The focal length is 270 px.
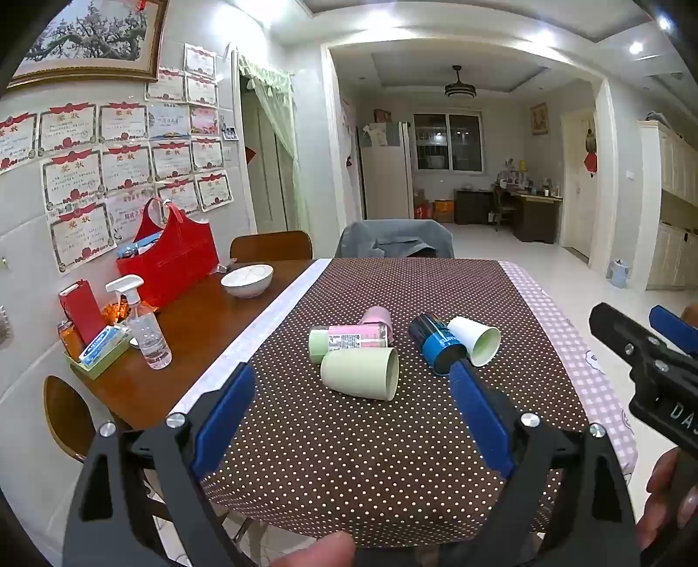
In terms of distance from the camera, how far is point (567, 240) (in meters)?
3.041

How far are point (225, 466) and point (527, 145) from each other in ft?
18.609

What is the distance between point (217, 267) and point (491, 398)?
1141 millimetres

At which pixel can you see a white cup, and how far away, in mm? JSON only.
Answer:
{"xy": [476, 340], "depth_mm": 390}

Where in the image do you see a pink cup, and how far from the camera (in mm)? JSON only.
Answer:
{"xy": [378, 319], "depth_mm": 489}

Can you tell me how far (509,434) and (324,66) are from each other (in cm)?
288.8

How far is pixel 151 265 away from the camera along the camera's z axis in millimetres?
707

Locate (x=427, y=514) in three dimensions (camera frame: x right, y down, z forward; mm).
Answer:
(82, 241, 206)

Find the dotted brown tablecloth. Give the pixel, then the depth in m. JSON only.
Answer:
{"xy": [371, 436], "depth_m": 0.317}

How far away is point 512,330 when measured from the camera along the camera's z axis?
487 millimetres

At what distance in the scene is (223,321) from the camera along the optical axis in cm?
63.6

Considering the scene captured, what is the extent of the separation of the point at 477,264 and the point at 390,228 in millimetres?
453

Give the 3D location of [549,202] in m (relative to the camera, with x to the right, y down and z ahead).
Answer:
(2.944, -1.324, 3.019)

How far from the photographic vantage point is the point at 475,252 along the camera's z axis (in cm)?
307.2

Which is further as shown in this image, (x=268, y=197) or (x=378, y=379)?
(x=268, y=197)

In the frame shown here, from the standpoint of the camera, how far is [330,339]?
438 mm

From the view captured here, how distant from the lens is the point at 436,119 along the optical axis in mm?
4114

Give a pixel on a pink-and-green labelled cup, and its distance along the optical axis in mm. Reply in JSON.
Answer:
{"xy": [349, 338], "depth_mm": 433}

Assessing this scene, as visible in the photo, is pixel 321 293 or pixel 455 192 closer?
pixel 321 293

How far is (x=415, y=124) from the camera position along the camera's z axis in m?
4.239

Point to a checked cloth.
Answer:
(580, 371)

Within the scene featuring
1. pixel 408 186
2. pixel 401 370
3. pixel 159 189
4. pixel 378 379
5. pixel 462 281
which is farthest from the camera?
pixel 408 186

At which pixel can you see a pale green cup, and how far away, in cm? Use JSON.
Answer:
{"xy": [360, 373], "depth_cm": 35.2}
